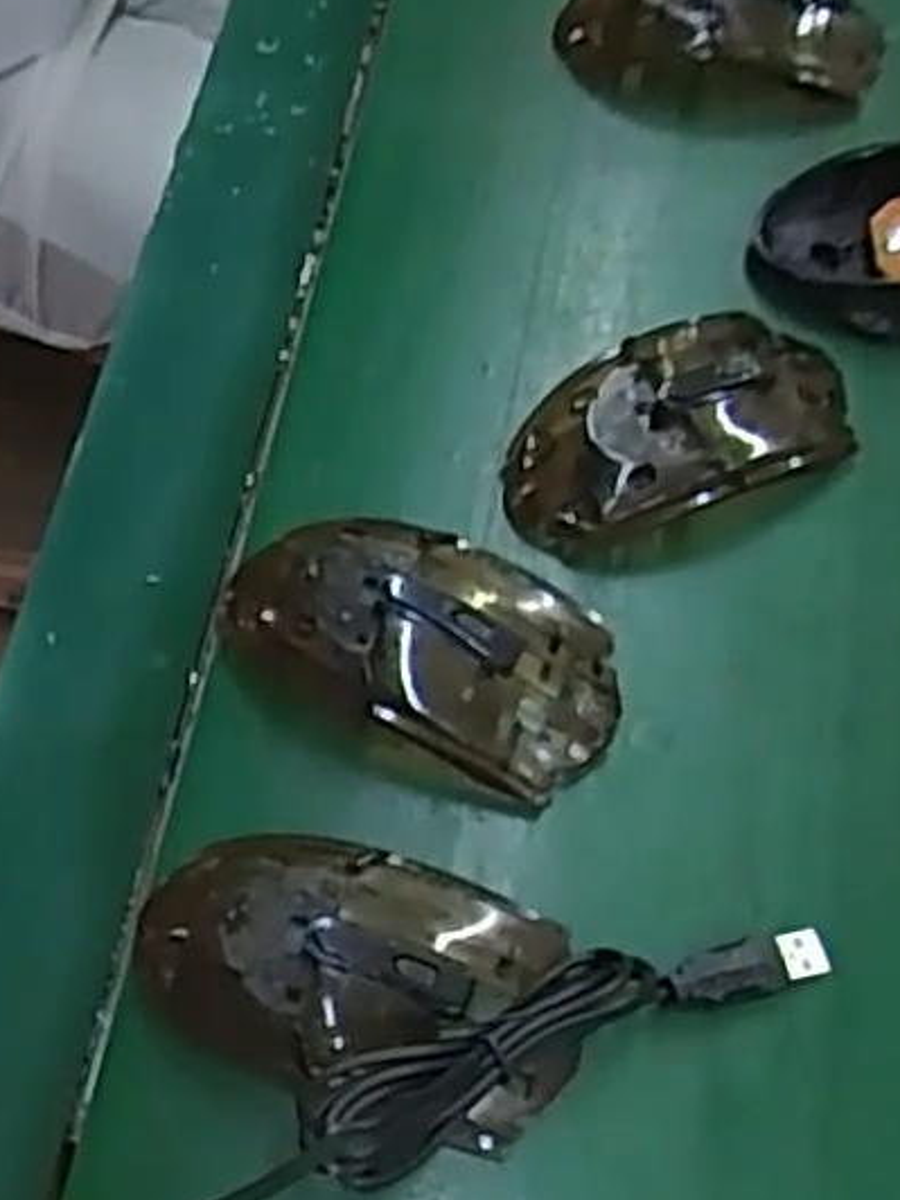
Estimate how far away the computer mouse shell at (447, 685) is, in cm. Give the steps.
Endpoints: (251, 554), (608, 753)
Physical size ≈ 11.1 cm
Size in the image = √((608 - 251)² + (753 - 554)²) = 409 px
Focal length ≈ 1430 px
Depth = focal length × physical size / size in the image = 1430 × 11.1 / 409 = 38.8 cm
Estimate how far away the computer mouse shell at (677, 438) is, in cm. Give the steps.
Endpoints: (502, 507), (835, 361)
Physical size ≈ 10.6 cm
Size in the image = √((835 - 502)² + (507 - 361)²) = 364 px
Depth = focal length × physical size / size in the image = 1430 × 10.6 / 364 = 41.6 cm
